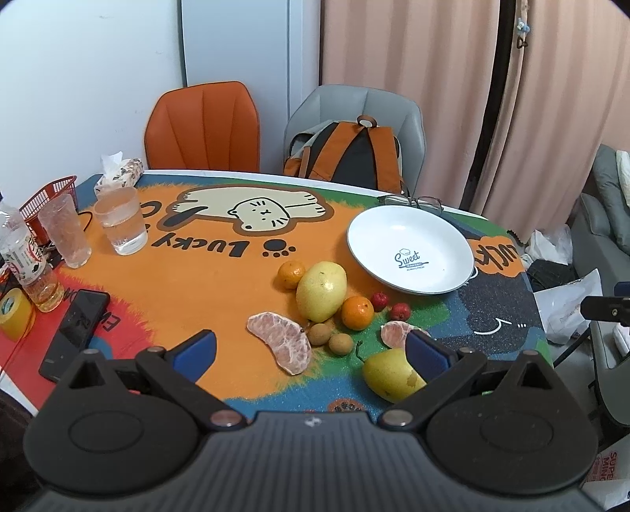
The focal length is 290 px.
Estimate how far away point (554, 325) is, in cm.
108.3
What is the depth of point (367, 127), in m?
0.837
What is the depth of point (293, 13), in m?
0.804
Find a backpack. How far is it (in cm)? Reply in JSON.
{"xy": [347, 154], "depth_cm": 81.4}
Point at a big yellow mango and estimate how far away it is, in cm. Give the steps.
Position in the image: (321, 292)
Edge pixels: (307, 319), (335, 263)
Span in pixels = √((335 − 307)² + (319 − 263)²) = 63 px
True span ≈ 7.7 cm
Depth = focal length × true span ÷ span in pixels = 290 × 7.7 ÷ 63 = 35.4 cm
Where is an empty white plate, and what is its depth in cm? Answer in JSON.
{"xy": [410, 252], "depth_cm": 46.3}
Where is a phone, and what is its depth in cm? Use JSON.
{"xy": [75, 335], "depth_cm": 30.9}
